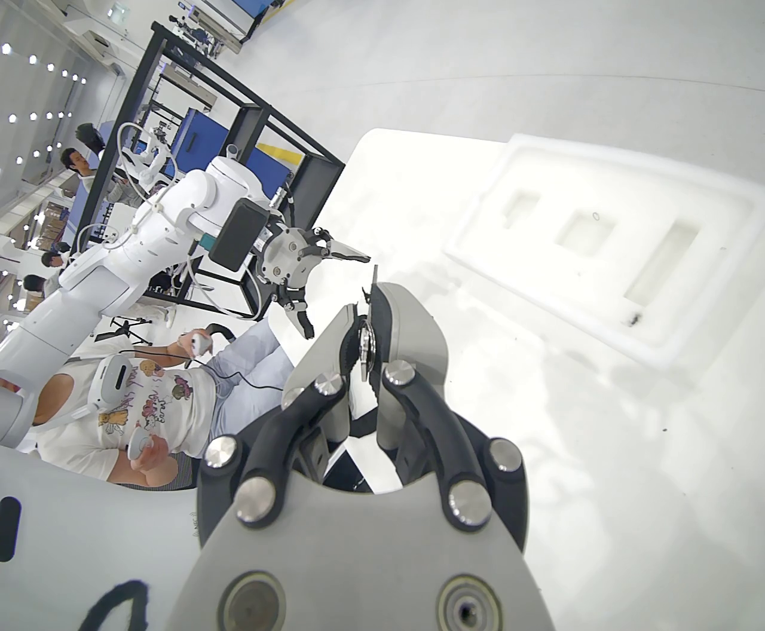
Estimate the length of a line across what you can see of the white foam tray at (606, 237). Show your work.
Physical span ~ 20.8 cm
Opposite edges: (560, 317), (649, 155)
Apparent span = sqrt((649 - 560)**2 + (317 - 155)**2) = 185 px
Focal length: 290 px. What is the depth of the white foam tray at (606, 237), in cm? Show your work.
Depth = focal length * physical span / apparent span = 290 * 20.8 / 185 = 32.6 cm
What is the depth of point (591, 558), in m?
0.27
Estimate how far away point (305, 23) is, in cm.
274.5
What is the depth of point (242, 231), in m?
0.28
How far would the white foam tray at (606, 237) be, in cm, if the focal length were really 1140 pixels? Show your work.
Depth = focal length * physical span / apparent span = 1140 * 20.8 / 185 = 128.2 cm
